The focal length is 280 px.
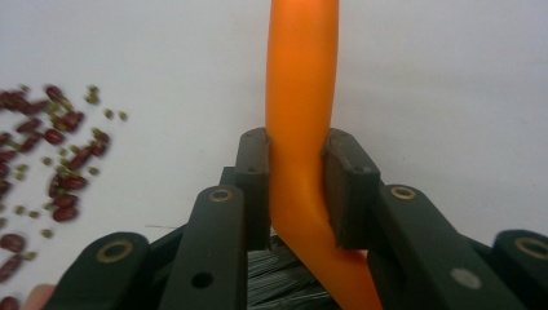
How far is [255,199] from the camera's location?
74 mm

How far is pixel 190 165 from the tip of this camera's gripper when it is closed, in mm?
69

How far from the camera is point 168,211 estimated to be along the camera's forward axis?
14.6 cm

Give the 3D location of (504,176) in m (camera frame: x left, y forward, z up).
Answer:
(-0.104, 0.126, -0.010)

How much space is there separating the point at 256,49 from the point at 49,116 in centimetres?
14.6

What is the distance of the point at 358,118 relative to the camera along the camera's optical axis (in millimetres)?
150

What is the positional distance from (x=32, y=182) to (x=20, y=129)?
0.047m

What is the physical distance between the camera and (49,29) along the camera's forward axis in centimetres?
23.5

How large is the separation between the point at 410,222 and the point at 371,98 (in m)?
0.106

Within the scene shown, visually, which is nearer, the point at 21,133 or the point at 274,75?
the point at 274,75

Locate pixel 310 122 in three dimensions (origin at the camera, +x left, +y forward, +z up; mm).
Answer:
(-11, 86, 10)

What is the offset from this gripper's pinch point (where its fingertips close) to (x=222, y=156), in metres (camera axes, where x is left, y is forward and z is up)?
(0.036, 0.042, 0.005)

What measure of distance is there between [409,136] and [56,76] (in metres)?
0.243

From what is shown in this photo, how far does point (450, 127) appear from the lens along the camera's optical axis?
0.459 feet

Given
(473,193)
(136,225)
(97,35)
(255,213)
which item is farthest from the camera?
(97,35)

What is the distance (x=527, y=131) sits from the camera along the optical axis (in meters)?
0.133

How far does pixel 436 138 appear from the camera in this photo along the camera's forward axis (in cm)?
13.8

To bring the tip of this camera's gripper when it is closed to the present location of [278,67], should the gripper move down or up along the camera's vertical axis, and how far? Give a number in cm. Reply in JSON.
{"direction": "up", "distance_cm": 3.4}

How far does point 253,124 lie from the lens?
0.525 ft

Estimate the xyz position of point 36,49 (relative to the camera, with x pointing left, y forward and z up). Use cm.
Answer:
(19.1, 22.5, 8.5)

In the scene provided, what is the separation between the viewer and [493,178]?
0.414 feet

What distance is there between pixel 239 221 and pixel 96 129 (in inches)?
6.22

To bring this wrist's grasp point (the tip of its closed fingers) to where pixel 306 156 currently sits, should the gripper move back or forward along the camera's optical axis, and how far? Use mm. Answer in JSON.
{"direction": "back", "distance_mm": 24}

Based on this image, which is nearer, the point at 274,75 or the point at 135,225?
the point at 274,75

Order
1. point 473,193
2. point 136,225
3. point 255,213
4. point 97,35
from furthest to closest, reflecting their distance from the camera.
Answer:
point 97,35 → point 136,225 → point 473,193 → point 255,213

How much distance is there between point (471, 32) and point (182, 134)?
0.178 metres
